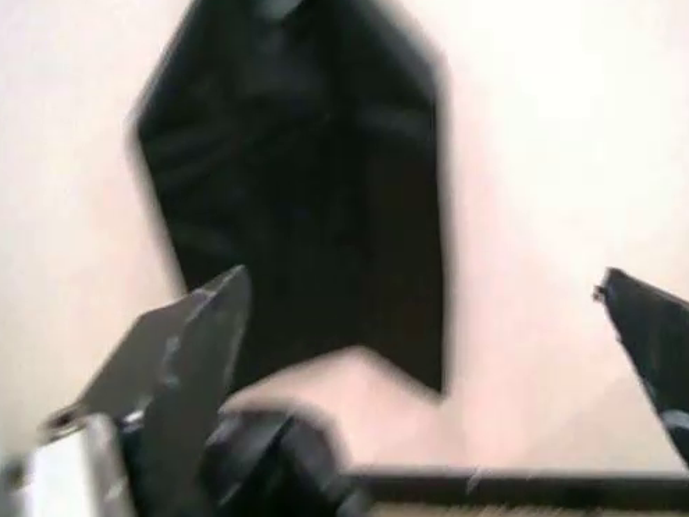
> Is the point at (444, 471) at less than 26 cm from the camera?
nope
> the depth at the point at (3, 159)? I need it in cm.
52.8 cm
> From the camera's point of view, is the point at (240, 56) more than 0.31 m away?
yep
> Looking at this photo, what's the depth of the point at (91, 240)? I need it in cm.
55.0 cm
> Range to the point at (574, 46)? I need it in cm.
38.3 cm
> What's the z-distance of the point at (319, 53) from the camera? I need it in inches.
15.3 in
